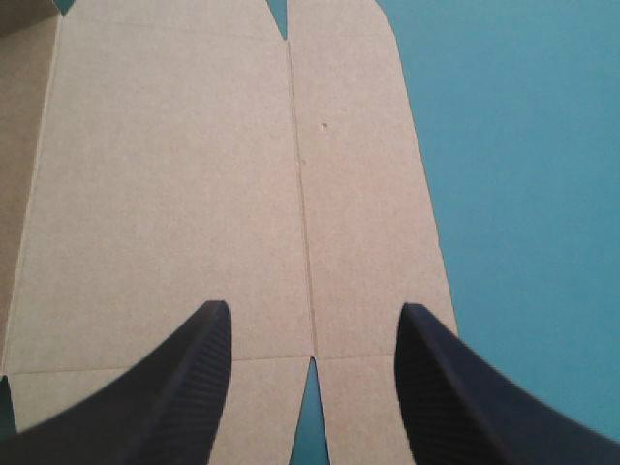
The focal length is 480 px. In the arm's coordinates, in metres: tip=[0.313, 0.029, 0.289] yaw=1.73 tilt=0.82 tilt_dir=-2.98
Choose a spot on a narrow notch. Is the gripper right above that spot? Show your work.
Narrow notch: pixel (310, 397)
Where the gripper would land: (305, 403)
Gap right in the picture ~ 0.004 m
Gap up in the picture ~ 0.003 m
Picture right, in the arm's axes = (cos(yaw), sin(yaw)) = (cos(1.73), sin(1.73)) = (-0.159, 0.987)
Picture up, in the arm's axes = (-sin(yaw), cos(yaw)) = (-0.987, -0.159)
Move = gap right * picture right + gap up * picture up = 0.004 * (-0.159, 0.987) + 0.003 * (-0.987, -0.159) = (-0.004, 0.003) m
Goal = tip + move = (0.313, 0.029) + (-0.004, 0.003) = (0.309, 0.032) m
Distance to move = sqrt((-0.004)**2 + 0.003**2) = 0.005 m
Lined up (within 0.02 m)? 0.005 < 0.02, so yes
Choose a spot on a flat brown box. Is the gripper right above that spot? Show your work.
Flat brown box: pixel (174, 194)
Where the gripper would land: (305, 403)
Gap right in the picture ~ -0.100 m
Gap up in the picture ~ 0.140 m
Picture right, in the arm's axes = (cos(yaw), sin(yaw)) = (cos(1.73), sin(1.73)) = (-0.159, 0.987)
Picture up, in the arm's axes = (-sin(yaw), cos(yaw)) = (-0.987, -0.159)
Move = gap right * picture right + gap up * picture up = -0.100 * (-0.159, 0.987) + 0.140 * (-0.987, -0.159) = (-0.122, -0.121) m
Goal = tip + move = (0.313, 0.029) + (-0.122, -0.121) = (0.191, -0.092) m
Distance to move = sqrt((-0.122)**2 + (-0.121)**2) = 0.172 m
Lined up (within 0.02 m)? 0.172 >= 0.02, so no
